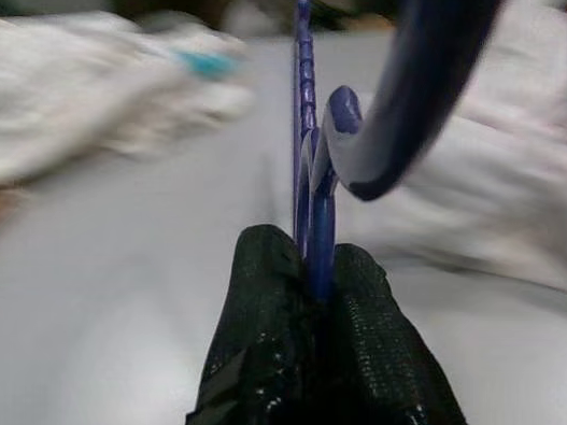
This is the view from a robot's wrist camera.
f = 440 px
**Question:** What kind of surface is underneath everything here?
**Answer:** It's a smooth, pale grey surface with a slight shine.

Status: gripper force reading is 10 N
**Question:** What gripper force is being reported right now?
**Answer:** The reported gripper force is 10 N.

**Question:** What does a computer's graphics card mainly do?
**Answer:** It processes and renders the images that are shown on the screen.

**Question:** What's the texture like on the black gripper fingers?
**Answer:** They look dark and grainy, with a fine woven or ridged texture that catches the light.

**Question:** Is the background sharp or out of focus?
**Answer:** The background is quite blurry, while the parts closest to the middle look sharper.

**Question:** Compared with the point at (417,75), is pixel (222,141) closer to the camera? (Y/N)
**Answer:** N

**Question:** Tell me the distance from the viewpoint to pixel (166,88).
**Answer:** 0.412 m

